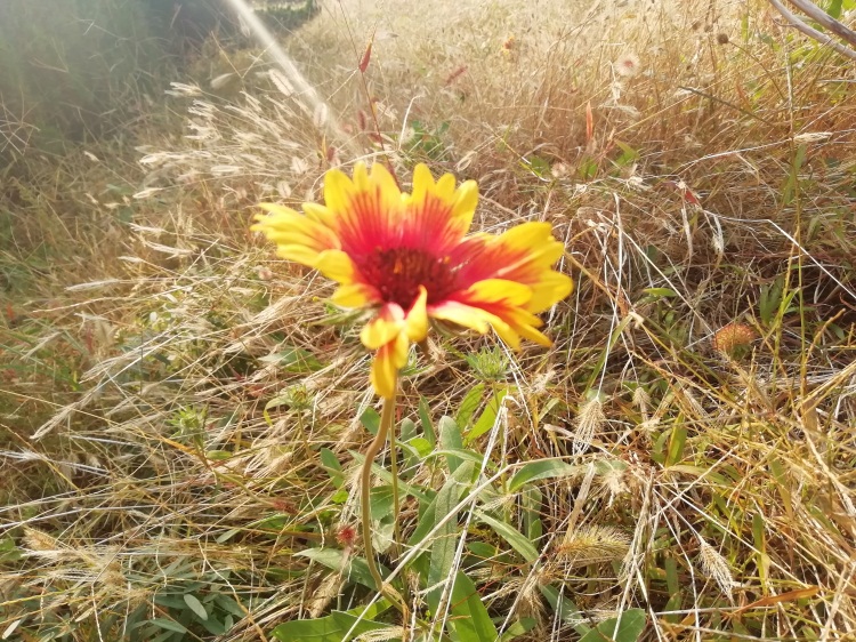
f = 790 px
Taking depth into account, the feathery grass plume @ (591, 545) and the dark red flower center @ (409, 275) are 9.7 centimetres apart.
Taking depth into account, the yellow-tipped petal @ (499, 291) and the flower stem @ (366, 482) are 5.4 centimetres apart.
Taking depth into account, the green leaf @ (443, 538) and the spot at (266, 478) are 8.4 centimetres apart.
